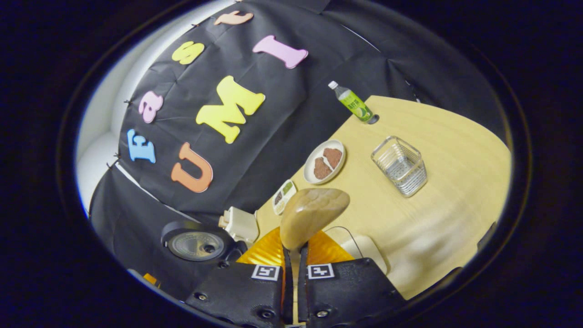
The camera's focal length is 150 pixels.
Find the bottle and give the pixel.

(x=354, y=102)

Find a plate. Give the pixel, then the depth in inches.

(x=324, y=161), 22.4 inches

